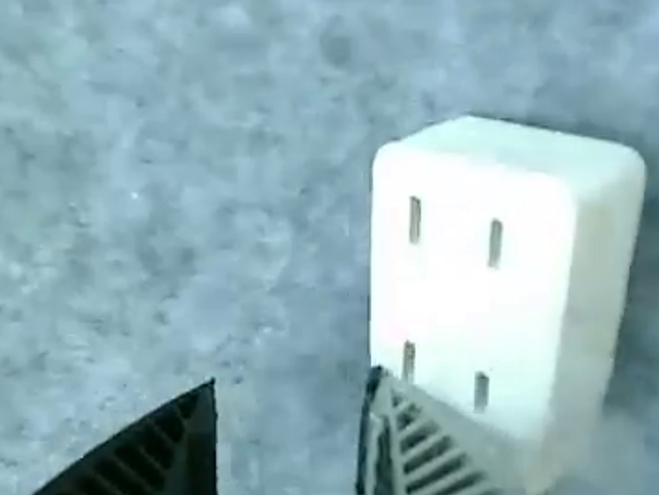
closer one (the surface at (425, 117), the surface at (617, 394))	the surface at (425, 117)
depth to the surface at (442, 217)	0.116 metres
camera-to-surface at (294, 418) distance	0.143 metres
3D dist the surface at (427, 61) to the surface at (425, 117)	0.008 metres
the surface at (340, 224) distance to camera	0.129 metres
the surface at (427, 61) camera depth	0.120 metres
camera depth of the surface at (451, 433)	0.113 metres
